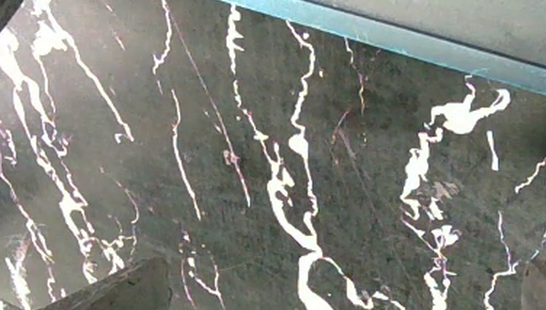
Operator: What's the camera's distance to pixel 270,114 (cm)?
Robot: It's roughly 20.1 centimetres from the lens.
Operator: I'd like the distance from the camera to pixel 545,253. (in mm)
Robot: Around 163 millimetres.
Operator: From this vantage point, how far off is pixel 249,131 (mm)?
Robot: Maybe 211 millimetres.
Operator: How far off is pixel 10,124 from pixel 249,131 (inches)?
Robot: Best guess: 5.5 inches.
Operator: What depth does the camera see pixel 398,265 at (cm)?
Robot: That's 19.8 centimetres.
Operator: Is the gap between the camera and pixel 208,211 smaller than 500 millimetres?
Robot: Yes.
